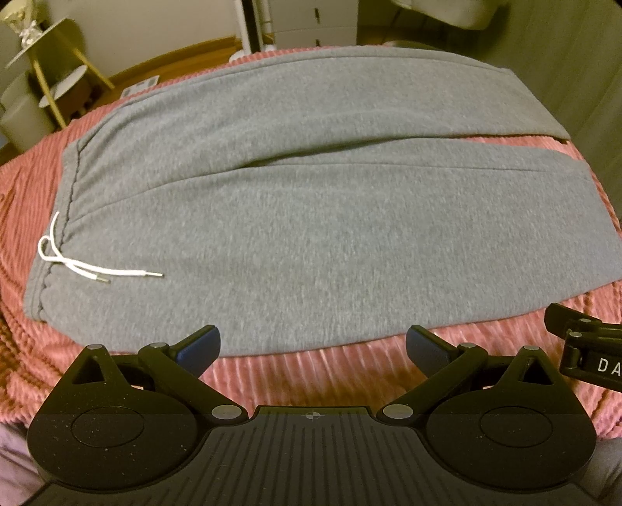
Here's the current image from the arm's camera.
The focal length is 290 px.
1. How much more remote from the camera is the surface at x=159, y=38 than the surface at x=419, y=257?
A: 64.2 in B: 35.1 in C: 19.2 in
B
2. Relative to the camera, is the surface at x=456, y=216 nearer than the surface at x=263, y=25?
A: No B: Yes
B
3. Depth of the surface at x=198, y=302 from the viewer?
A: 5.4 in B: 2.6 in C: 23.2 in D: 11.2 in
D
